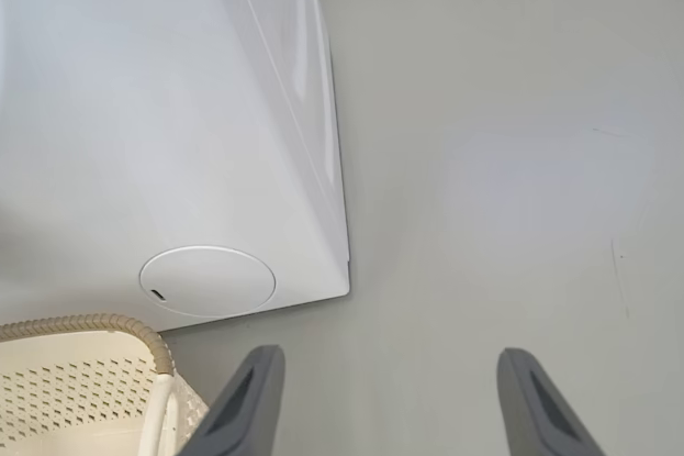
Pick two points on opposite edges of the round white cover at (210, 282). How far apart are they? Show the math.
Physical size ≈ 10.8 cm
Edge pixels: (139, 282), (276, 282)
Apparent size = 276 - 139 = 137 px
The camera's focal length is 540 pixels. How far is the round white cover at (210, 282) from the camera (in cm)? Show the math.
Depth = focal length · physical size / apparent size = 540 · 10.8 / 137 = 42.6 cm
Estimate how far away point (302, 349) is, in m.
0.475
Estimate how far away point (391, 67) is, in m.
0.648
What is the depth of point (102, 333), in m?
0.373
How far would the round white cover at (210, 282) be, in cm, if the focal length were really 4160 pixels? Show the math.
Depth = focal length · physical size / apparent size = 4160 · 10.8 / 137 = 327.9 cm
